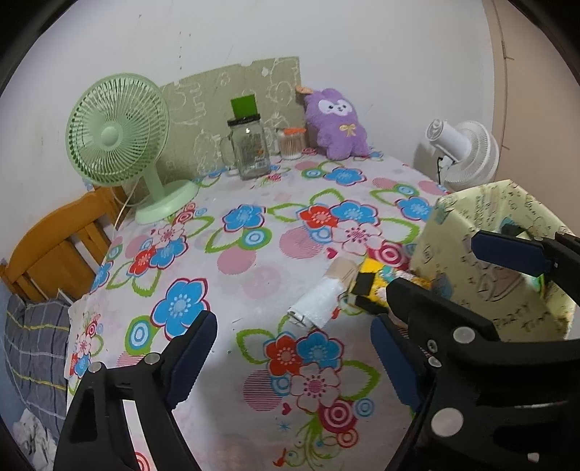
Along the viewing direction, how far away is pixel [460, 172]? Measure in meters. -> roughly 0.56 meters
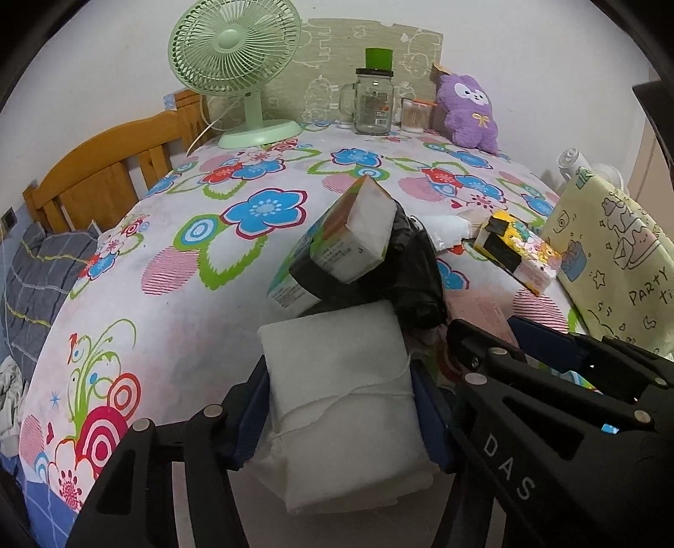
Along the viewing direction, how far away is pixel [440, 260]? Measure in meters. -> roughly 0.18 meters
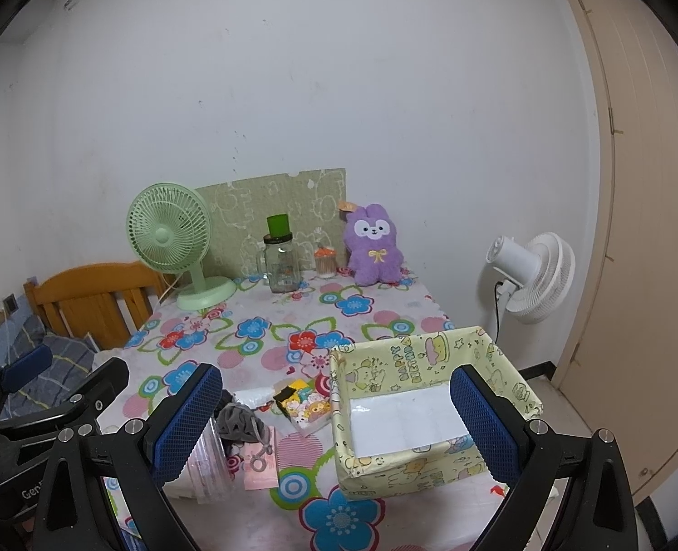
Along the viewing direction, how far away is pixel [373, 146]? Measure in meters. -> roughly 0.70 meters
